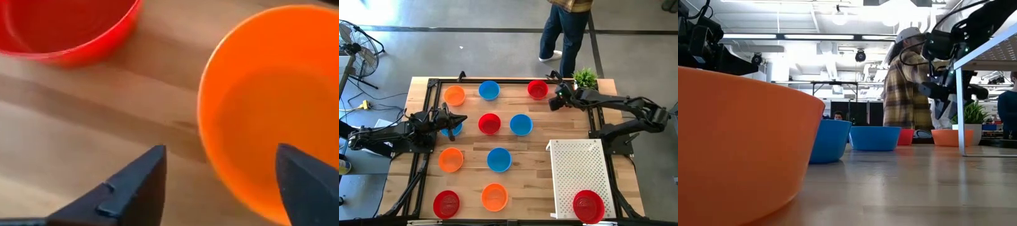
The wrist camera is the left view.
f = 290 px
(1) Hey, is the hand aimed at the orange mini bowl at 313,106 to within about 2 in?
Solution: No.
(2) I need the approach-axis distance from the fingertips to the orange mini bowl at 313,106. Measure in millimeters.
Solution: 94
